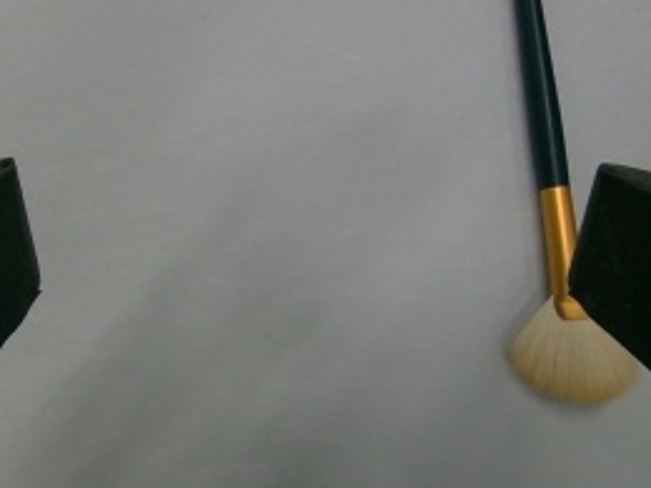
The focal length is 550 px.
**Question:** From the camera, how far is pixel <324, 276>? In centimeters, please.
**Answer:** Approximately 14.8 centimeters.

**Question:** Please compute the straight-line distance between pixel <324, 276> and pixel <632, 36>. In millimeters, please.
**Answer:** Approximately 119 millimeters.

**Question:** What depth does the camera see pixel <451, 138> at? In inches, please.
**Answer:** Approximately 6.3 inches.

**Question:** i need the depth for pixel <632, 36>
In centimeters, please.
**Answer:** Approximately 17.1 centimeters.

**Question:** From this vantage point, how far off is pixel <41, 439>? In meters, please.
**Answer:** Approximately 0.133 meters.

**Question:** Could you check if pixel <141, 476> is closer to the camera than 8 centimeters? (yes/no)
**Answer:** No.

